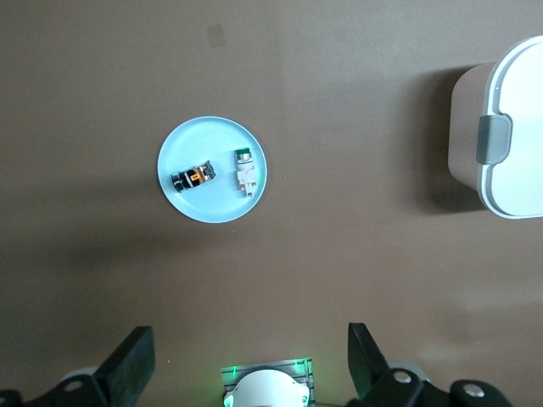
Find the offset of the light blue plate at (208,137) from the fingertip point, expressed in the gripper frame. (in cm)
It's 10 centimetres left, 14 centimetres up and 41 centimetres forward.
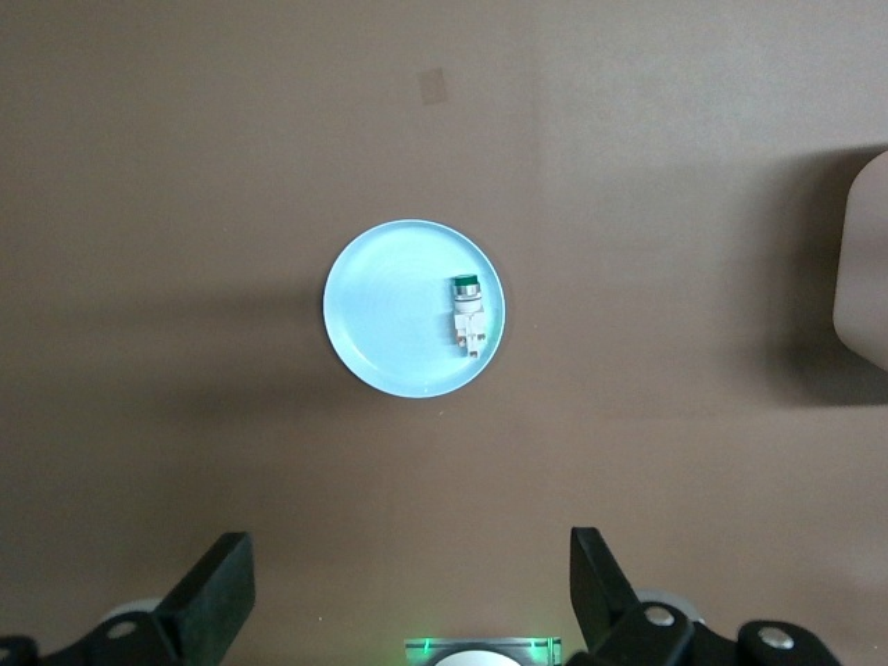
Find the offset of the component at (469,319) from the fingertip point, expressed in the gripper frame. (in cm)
It's 3 centimetres right, 5 centimetres up and 36 centimetres forward.
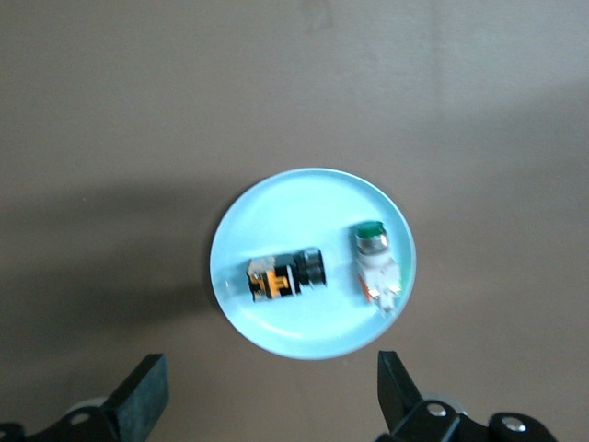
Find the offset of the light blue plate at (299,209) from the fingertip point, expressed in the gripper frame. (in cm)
It's 1 centimetre right, 6 centimetres up and 16 centimetres forward.
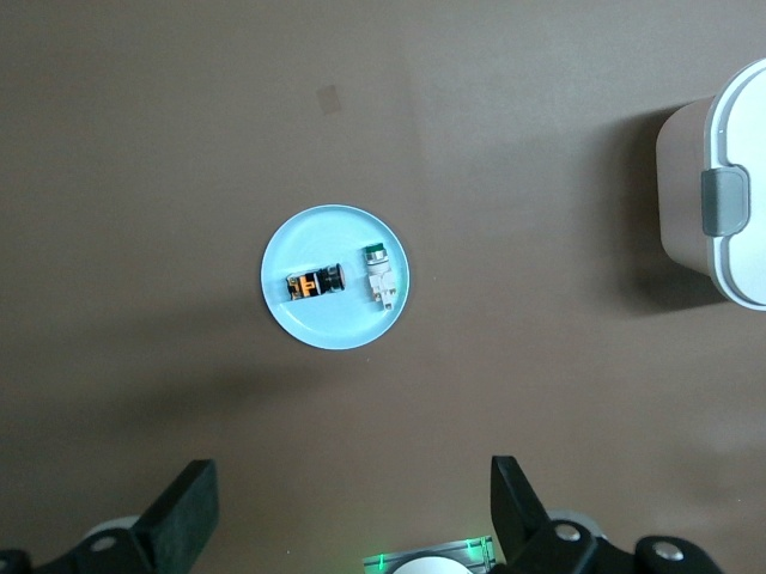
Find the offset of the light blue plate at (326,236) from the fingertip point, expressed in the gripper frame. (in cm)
It's 7 centimetres left, 10 centimetres up and 43 centimetres forward.
